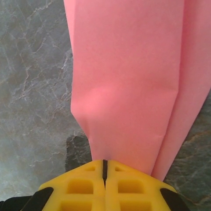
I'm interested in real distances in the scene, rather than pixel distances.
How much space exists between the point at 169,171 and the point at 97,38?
0.221 feet

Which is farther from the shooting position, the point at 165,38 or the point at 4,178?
the point at 4,178

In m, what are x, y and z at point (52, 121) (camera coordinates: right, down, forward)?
(-0.037, 0.012, 0.122)

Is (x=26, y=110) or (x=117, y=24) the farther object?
(x=26, y=110)

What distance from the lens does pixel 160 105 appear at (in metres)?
0.07

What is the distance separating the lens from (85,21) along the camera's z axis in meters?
0.08

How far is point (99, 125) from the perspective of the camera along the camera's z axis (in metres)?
0.09

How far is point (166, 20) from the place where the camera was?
58 mm

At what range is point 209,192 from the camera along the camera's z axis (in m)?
0.07

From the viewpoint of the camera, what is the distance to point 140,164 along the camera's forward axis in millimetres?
80

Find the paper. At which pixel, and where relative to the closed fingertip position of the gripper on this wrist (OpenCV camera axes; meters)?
(131, 74), offset (0.010, -0.047, -0.023)

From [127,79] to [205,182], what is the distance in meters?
0.05

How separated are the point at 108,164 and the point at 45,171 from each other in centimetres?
8.8

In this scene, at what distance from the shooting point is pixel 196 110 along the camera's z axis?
62 millimetres

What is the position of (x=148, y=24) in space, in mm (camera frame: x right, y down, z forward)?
(16, -29, 61)

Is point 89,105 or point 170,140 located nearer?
point 170,140

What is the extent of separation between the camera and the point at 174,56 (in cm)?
5.9
